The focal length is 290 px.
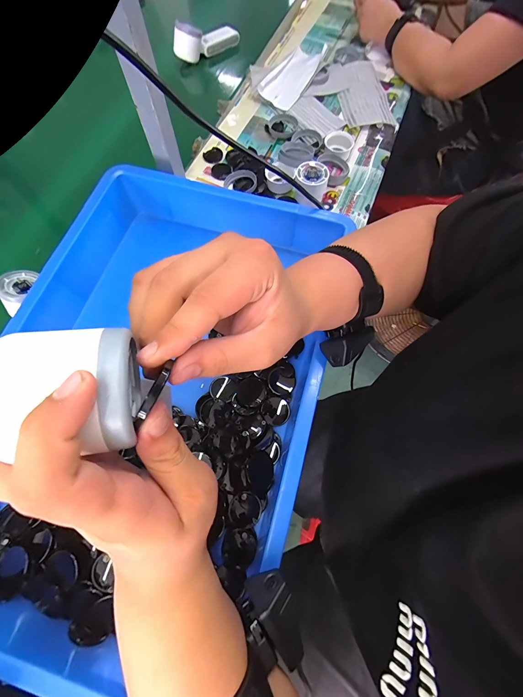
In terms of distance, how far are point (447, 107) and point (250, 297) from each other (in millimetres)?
938

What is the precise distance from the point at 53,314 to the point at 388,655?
51.2 centimetres

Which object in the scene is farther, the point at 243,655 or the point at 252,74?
the point at 252,74

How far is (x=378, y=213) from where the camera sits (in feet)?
3.35

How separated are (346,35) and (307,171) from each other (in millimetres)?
544

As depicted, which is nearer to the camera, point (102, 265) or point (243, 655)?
point (243, 655)

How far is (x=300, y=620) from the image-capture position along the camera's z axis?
42.6cm

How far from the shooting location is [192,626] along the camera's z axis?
0.569 ft

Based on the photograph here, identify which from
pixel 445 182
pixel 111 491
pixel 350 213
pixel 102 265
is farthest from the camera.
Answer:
pixel 445 182

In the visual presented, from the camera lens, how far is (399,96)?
0.64 m

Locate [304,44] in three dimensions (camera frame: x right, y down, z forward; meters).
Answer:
(0.107, -0.759, 0.730)

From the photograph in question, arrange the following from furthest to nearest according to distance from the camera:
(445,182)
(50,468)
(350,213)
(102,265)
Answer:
(445,182), (350,213), (102,265), (50,468)

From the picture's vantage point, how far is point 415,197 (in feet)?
2.94

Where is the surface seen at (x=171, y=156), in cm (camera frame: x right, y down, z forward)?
(-13.9, -29.7, 45.3)

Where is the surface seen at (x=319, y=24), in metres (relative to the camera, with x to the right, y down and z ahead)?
(0.149, -0.830, 0.750)

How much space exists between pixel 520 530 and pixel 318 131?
0.69 m

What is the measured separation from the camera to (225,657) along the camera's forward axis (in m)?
0.18

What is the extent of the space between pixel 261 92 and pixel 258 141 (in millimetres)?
127

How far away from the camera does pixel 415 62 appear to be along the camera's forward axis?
0.61 metres

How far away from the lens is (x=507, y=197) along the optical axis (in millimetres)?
285

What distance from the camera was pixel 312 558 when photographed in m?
0.51

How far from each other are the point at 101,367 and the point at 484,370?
244 millimetres

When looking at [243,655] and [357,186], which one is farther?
[357,186]
